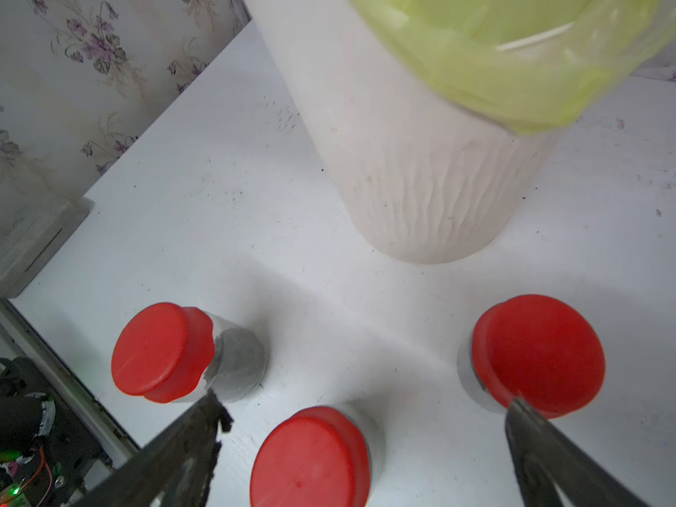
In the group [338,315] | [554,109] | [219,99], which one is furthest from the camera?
[219,99]

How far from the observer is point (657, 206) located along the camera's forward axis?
296mm

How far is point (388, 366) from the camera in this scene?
0.987 feet

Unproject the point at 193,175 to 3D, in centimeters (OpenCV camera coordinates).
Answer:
(-24.3, -12.4, 50.3)

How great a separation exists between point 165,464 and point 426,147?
17.0 cm

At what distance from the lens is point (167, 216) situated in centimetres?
47.6

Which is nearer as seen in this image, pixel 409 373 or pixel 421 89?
pixel 421 89

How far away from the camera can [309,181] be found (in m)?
0.437

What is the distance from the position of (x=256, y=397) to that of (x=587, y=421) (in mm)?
324

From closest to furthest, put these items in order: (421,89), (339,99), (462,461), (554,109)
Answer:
(554,109) < (421,89) < (339,99) < (462,461)

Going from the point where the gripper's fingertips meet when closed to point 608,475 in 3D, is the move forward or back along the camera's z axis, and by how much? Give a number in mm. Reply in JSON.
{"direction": "back", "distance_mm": 35}

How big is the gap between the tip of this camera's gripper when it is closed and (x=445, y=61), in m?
0.122

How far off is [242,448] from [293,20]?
0.345 meters

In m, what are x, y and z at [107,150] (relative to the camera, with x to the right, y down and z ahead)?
(-0.456, -0.191, 0.601)

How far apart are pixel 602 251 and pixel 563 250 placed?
0.039 meters

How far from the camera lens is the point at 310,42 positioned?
0.137m

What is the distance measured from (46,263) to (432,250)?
0.599 metres

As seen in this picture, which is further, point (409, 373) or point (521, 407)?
point (409, 373)

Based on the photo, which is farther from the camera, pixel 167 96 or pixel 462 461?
pixel 167 96

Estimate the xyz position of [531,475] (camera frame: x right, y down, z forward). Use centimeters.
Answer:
(5.5, 5.9, 7.7)

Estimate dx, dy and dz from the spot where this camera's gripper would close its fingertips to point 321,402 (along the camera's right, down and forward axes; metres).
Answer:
(-0.024, 0.097, 0.209)

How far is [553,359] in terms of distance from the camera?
157 millimetres

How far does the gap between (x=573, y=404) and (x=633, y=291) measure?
0.711ft

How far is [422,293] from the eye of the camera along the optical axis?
1.063ft

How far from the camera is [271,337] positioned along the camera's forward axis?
348 millimetres

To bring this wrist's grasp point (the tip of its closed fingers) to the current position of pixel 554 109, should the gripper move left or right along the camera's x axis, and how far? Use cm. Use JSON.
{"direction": "right", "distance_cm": 7.6}

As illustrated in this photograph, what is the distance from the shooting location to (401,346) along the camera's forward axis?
306 millimetres
